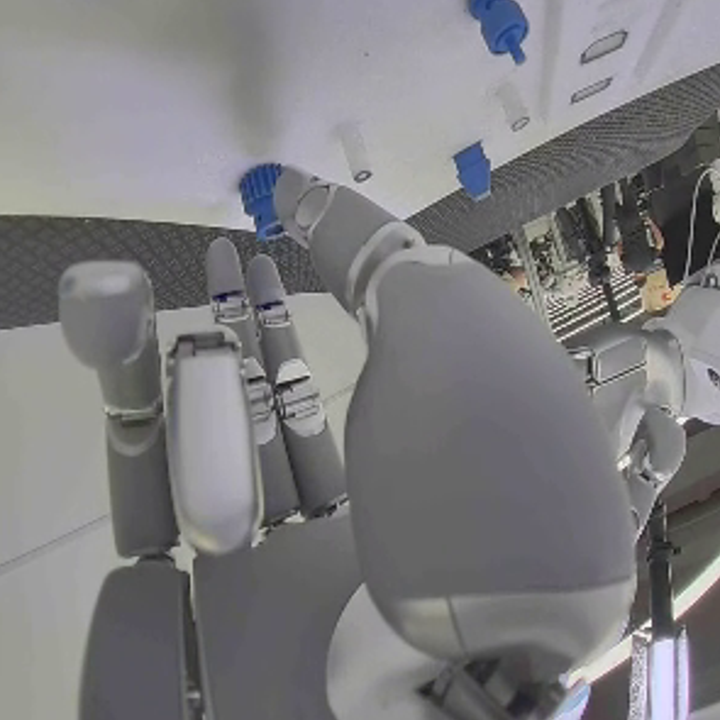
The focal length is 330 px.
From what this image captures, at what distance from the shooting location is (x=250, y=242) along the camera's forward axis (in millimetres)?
191

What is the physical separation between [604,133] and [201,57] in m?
0.321

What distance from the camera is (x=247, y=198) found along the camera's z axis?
0.399ft

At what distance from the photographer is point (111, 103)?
6.1 cm

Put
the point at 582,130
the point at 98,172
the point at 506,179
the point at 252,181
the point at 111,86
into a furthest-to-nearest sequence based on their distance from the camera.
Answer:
1. the point at 506,179
2. the point at 582,130
3. the point at 252,181
4. the point at 98,172
5. the point at 111,86

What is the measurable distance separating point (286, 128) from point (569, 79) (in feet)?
0.434

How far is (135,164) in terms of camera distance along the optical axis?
8.7cm

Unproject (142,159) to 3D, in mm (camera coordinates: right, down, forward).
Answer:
(-72, -51, 87)

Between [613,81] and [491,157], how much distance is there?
92 millimetres

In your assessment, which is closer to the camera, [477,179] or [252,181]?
[252,181]

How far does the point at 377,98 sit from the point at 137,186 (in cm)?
9.3

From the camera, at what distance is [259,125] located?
9.8 cm

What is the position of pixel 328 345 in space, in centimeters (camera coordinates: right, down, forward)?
(-11.3, -4.0, 117.8)

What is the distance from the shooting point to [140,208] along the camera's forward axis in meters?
0.109

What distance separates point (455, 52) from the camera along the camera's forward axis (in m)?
0.094

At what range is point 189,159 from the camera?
0.321ft

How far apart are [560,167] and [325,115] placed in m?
0.291

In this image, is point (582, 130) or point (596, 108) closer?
point (596, 108)

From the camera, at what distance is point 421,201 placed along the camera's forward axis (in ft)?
0.782

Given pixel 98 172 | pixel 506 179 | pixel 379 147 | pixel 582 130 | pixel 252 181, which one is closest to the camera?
pixel 98 172

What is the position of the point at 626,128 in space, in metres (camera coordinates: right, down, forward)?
(0.254, -0.170, 0.219)

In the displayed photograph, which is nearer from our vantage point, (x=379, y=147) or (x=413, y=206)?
(x=379, y=147)
